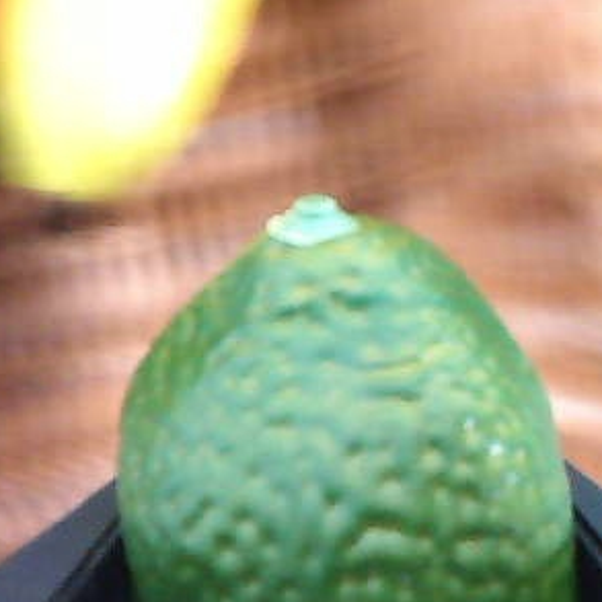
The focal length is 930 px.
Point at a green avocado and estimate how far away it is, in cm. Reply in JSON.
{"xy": [346, 506], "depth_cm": 8.6}
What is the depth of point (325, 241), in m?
0.100
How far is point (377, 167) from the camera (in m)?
0.196
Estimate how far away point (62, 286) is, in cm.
19.0
